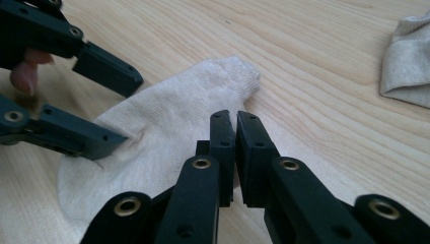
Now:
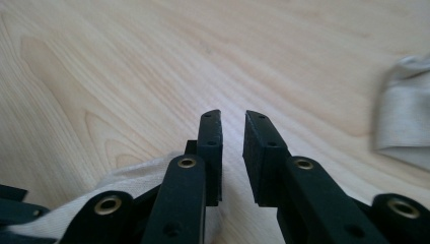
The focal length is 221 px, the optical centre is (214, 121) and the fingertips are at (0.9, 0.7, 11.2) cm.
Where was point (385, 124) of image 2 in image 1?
[390, 70]
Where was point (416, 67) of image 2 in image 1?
[417, 20]
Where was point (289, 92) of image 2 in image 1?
[302, 51]
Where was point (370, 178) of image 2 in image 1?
[379, 115]
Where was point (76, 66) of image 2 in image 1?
[109, 36]
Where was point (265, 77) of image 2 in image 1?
[280, 41]
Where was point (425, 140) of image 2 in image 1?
[426, 78]
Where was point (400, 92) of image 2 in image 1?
[402, 43]
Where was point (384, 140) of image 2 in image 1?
[390, 83]
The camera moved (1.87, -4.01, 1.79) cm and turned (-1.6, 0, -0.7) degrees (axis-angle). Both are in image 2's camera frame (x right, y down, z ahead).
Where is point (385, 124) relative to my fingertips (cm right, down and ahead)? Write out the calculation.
In image 1: (390, 70)
Lens distortion: small
Without the rotation = (390, 70) rotated by (1.6, 0, 0.7) degrees = (392, 66)
Shift in y = 66 − 124 = -58 px
Pixels from centre = 66 − 121 = -55 px
Depth = (focal length × move down − pixels from centre × move ahead) / shift = (221 × (-4.01) − (-55) × 1.79) / (-58) = (-886.21 − (-98.45)) / (-58) = -787.76 / (-58) = 13.6 cm
Right of the camera = (x − centre x) × depth / focal length = (385 − 214) × 13.6 / 221 = 10.5 cm
Down from the camera = (y − centre y) × depth / focal length = (124 − 121) × 13.6 / 221 = 0.2 cm
Offset = (right, down, depth) − fingertips = (10.5, 0.2, 13.6) − (0.9, 0.7, 11.2) = (9.6, -0.5, 2.4) cm
Is that point where the fingertips would close? no
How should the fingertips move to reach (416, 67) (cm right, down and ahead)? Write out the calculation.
In image 1: (417, 20)
Lens distortion: small
Without the rotation = (417, 20) rotated by (1.6, 0, 0.7) degrees = (421, 15)
Shift in y = 15 − 67 = -52 px
Pixels from centre = 15 − 121 = -106 px
Depth = (focal length × move down − pixels from centre × move ahead) / shift = (221 × (-4.01) − (-106) × 1.79) / (-52) = (-886.21 − (-189.74)) / (-52) = -696.47 / (-52) = 13.4 cm
Right of the camera = (x − centre x) × depth / focal length = (416 − 214) × 13.4 / 221 = 12.2 cm
Down from the camera = (y − centre y) × depth / focal length = (67 − 121) × 13.4 / 221 = -3.3 cm
Offset = (right, down, depth) − fingertips = (12.2, -3.3, 13.4) − (0.9, 0.7, 11.2) = (11.3, -4.0, 2.2) cm
Is that point where the fingertips would close? no
